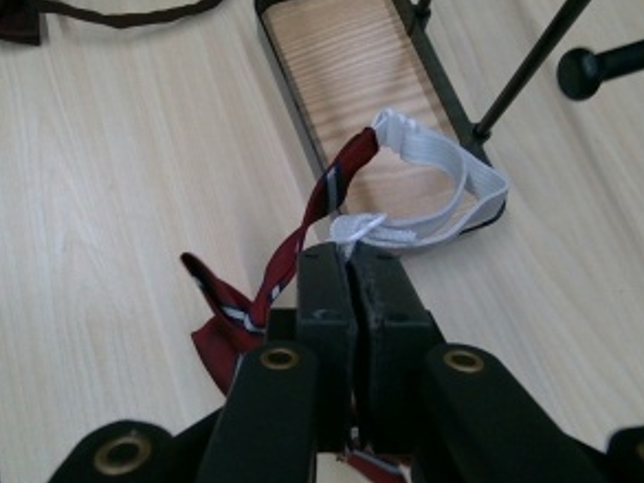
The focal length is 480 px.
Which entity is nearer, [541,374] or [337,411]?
[337,411]

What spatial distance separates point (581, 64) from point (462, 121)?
0.190 meters

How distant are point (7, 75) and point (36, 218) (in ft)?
0.349

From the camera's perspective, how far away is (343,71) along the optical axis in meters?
0.323

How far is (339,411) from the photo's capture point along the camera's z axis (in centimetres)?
7.6

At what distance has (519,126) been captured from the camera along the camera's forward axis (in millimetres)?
335

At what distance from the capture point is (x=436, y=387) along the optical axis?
0.066 m

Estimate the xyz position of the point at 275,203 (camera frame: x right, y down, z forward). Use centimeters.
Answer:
(-3.0, -2.5, 30.7)

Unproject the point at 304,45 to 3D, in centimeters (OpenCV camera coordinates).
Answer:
(-1.2, -13.4, 32.5)

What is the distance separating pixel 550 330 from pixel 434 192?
0.113 m

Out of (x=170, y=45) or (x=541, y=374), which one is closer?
(x=541, y=374)

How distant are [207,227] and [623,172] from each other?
0.280m

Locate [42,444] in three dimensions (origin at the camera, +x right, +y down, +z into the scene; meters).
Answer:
(-0.160, 0.117, 0.263)

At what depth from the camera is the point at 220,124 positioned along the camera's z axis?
0.317 metres

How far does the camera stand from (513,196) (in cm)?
32.3

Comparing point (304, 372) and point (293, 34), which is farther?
point (293, 34)

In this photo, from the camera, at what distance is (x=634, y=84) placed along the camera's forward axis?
0.350 metres

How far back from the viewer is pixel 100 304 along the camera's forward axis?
284 millimetres

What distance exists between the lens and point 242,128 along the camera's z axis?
1.041ft

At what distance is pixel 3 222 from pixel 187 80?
0.151 meters

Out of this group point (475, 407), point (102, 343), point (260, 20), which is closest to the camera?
point (475, 407)

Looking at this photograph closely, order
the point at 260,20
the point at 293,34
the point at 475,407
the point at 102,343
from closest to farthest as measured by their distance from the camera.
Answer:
the point at 475,407 → the point at 102,343 → the point at 260,20 → the point at 293,34

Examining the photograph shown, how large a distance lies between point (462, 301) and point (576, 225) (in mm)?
94
